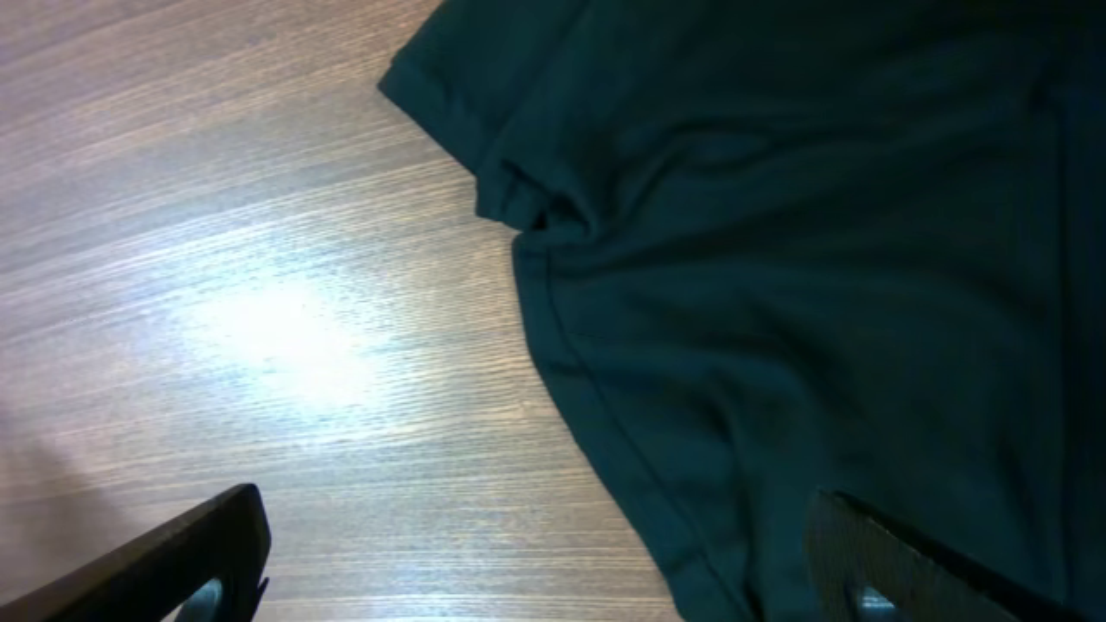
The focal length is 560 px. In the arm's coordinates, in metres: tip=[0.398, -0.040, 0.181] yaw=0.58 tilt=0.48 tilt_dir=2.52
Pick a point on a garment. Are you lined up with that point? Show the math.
Garment: at (773, 170)
Going straight down, the gripper lands at: (619, 385)
Gap right in the image ≈ 0.072 m
Gap up in the image ≈ 0.103 m
Image right, in the arm's axes = (cos(yaw), sin(yaw)) = (cos(0.58), sin(0.58)) = (0.836, 0.548)
Image up, in the arm's axes = (-sin(yaw), cos(yaw)) = (-0.548, 0.836)
Move = gap right · image right + gap up · image up = 0.072 · (0.836, 0.548) + 0.103 · (-0.548, 0.836) = (0.004, 0.126) m
Goal = tip + move = (0.398, -0.040) + (0.004, 0.126) = (0.402, 0.086) m
Length of the move = √(0.004² + 0.126²) = 0.126 m
Lined up (within 0.02 m)? 0.126 ≥ 0.02, so no
